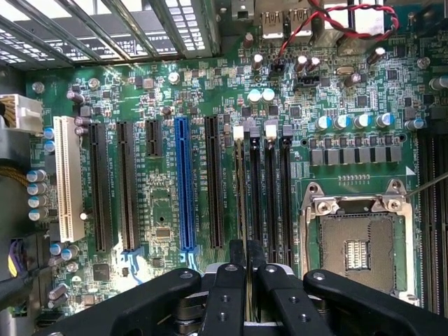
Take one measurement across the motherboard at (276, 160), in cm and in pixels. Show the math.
Real span ~ 27.7 cm
Edge pixels: (32, 167), (418, 156)
Span in pixels = sqrt((418 - 32)**2 + (167 - 156)**2) = 386 px
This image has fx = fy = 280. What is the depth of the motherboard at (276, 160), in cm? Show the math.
Distance = focal length * real span / span in pixels = 280 * 27.7 / 386 = 20.1 cm
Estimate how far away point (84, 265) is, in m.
0.203
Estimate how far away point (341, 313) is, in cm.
8.9
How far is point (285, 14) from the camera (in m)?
0.177
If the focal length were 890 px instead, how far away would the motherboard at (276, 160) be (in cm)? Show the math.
Distance = focal length * real span / span in pixels = 890 * 27.7 / 386 = 63.9 cm
